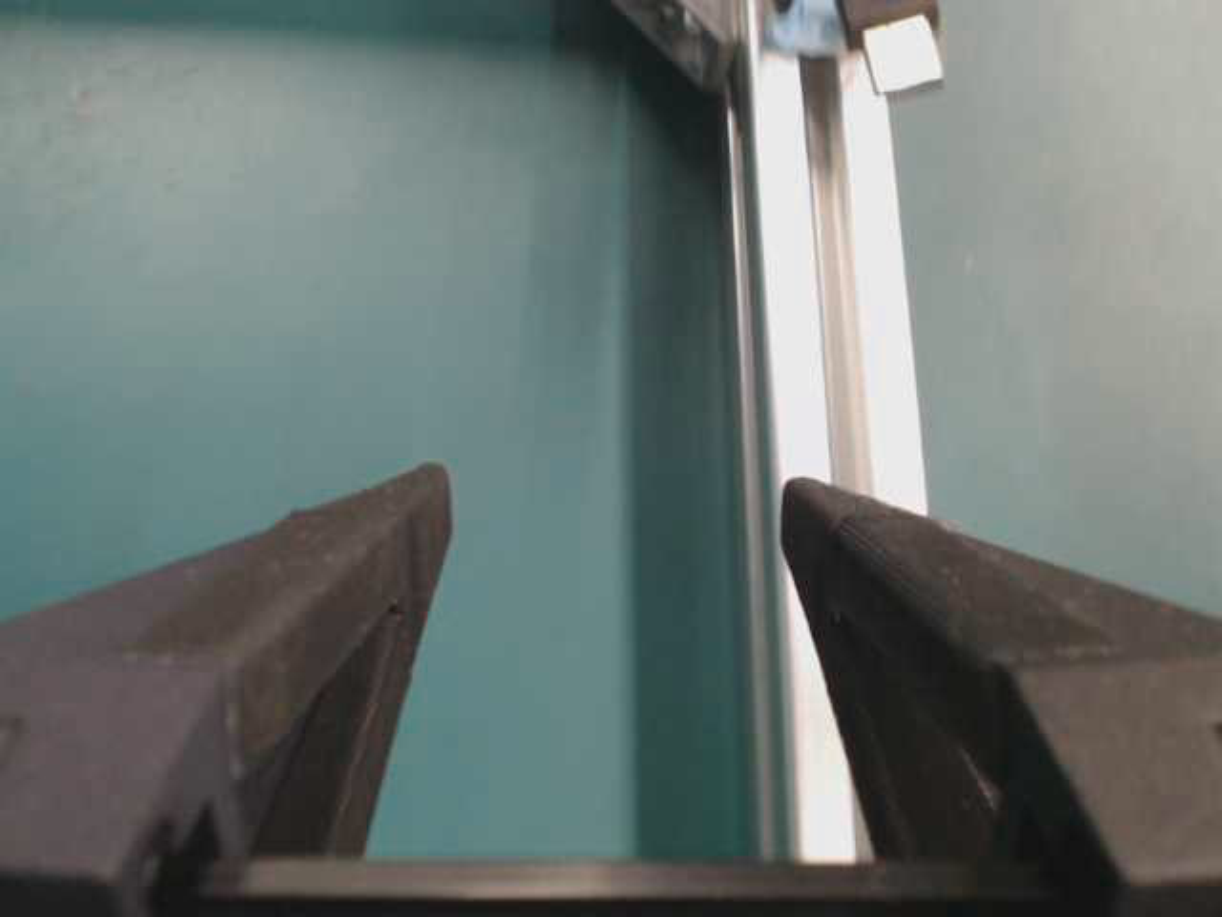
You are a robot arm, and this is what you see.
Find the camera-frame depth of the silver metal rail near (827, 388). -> 241 mm
